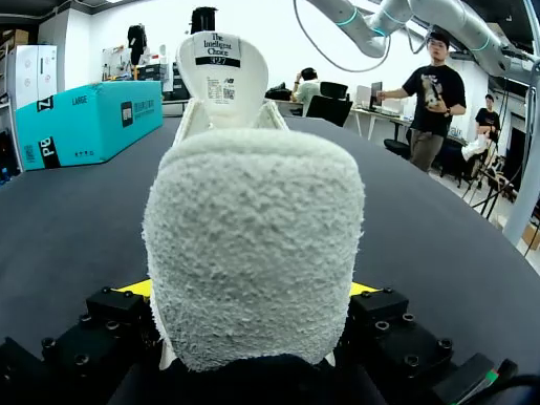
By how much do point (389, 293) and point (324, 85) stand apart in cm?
225.4

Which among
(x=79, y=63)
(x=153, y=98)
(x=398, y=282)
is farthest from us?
(x=79, y=63)

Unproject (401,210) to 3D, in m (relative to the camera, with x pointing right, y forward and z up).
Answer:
(0.181, 0.267, -0.012)

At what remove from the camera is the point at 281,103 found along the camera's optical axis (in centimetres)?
245.0

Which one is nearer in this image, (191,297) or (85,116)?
(191,297)

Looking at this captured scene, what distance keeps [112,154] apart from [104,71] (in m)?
3.452

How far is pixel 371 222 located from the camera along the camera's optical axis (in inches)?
9.24

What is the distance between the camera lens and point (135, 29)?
5.183ft

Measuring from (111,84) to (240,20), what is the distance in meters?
3.024

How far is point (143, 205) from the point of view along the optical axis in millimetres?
225

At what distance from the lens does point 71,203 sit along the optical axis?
0.673 ft

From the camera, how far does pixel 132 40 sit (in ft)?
5.362

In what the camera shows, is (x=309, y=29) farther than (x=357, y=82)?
No

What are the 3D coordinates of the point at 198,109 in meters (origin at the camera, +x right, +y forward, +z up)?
(-0.043, 0.122, 0.057)

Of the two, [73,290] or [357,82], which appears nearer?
[73,290]

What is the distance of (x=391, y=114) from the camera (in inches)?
119.90

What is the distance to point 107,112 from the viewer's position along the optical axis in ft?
1.027

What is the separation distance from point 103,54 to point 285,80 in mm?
2911

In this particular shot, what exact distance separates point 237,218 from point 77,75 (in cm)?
389.8

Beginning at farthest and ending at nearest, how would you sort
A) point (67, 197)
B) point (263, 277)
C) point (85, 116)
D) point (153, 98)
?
1. point (153, 98)
2. point (85, 116)
3. point (67, 197)
4. point (263, 277)

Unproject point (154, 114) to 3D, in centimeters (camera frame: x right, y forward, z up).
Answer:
(-35.1, 57.7, 27.0)

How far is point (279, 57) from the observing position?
2.627m

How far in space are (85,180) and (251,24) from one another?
319.6 centimetres
